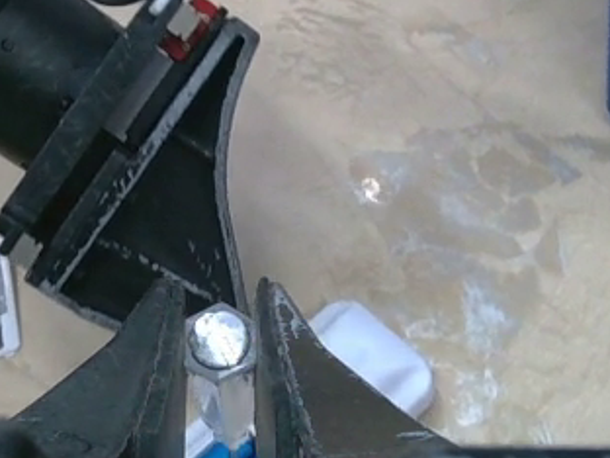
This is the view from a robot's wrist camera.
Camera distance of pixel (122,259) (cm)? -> It's 22.8 centimeters away.
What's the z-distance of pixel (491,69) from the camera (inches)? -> Looks like 13.7 inches.
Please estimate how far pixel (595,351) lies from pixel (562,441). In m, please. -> I'd say 0.034 meters.
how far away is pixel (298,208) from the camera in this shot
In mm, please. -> It's roughly 324 millimeters from the lens.
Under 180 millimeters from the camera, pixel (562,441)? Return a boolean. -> false
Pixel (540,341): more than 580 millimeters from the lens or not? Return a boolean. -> false
